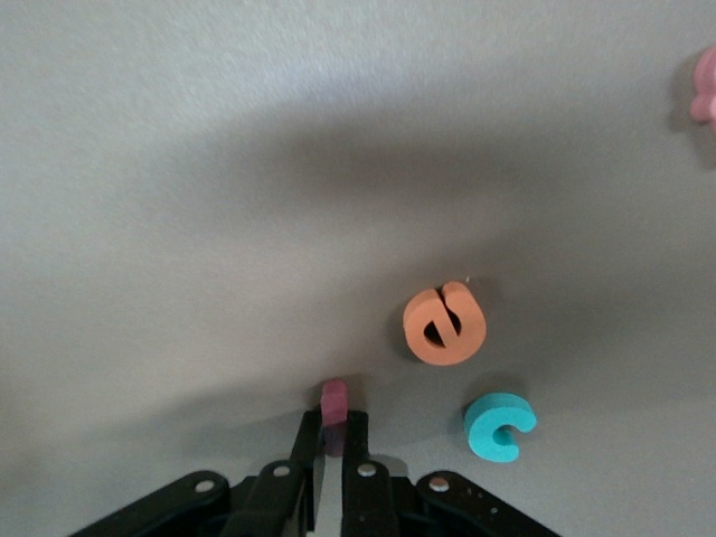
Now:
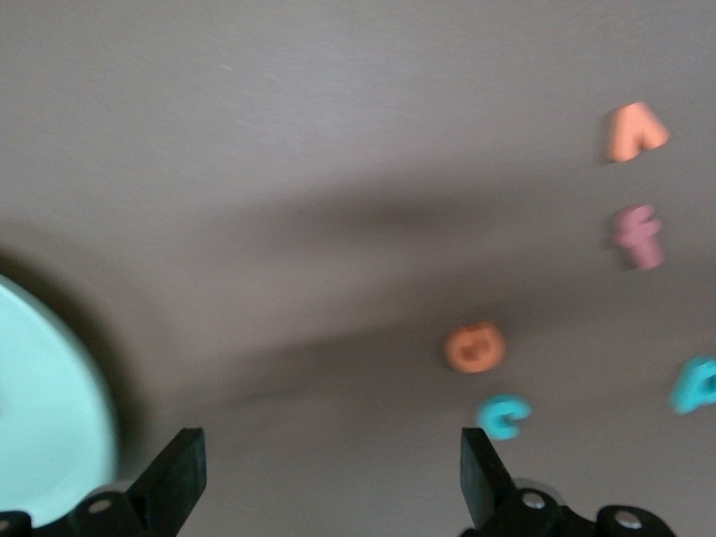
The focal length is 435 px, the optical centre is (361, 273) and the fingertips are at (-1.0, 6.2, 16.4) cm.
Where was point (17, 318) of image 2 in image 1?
out of view
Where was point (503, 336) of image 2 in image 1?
[480, 303]
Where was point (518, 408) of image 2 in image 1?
[519, 416]
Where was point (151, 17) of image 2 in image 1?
out of view
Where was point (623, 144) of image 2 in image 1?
out of view
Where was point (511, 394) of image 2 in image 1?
[507, 394]
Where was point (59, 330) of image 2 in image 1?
out of view
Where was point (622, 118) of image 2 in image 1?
out of view
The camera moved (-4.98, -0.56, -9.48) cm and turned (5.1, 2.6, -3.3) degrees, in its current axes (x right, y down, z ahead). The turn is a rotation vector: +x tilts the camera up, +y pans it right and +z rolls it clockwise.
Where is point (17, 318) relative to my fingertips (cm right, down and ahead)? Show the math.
Match in image 1: out of view, so can't triangulate
Estimated depth ≈ 21.3 cm
Right of the camera ≈ -17.1 cm
Down from the camera ≈ 2.2 cm
From the fingertips = (right, down, depth) - fingertips = (-17.1, 2.2, 21.3) - (-1.0, 6.2, 16.4) = (-16.1, -4.0, 4.9) cm
Would the fingertips close on that exact spot? no
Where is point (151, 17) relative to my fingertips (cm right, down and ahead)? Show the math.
Match in image 1: out of view, so can't triangulate
Estimated depth ≈ 19.0 cm
Right of the camera ≈ -9.3 cm
Down from the camera ≈ -11.3 cm
From the fingertips = (right, down, depth) - fingertips = (-9.3, -11.3, 19.0) - (-1.0, 6.2, 16.4) = (-8.3, -17.5, 2.6) cm
Would the fingertips close on that exact spot? no
